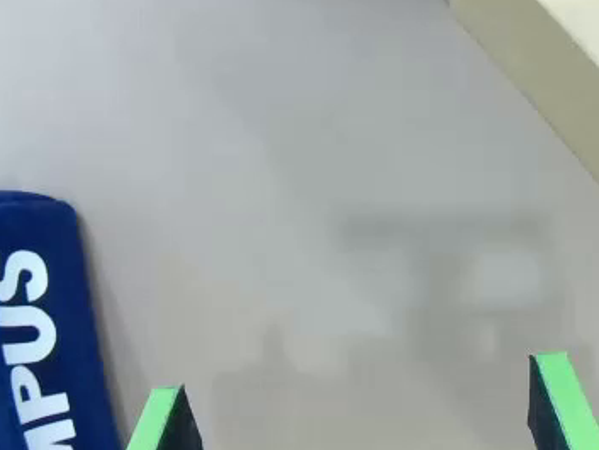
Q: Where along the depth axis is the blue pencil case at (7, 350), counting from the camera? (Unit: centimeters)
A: Around 22.0 centimeters
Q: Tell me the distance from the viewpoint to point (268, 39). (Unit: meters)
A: Around 0.271 meters
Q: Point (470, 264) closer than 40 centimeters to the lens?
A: Yes
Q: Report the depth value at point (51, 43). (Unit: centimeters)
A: Around 30.0 centimeters
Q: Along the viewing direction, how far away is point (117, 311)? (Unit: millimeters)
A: Around 277 millimeters
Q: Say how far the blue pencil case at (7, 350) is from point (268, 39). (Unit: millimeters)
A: Around 174 millimeters
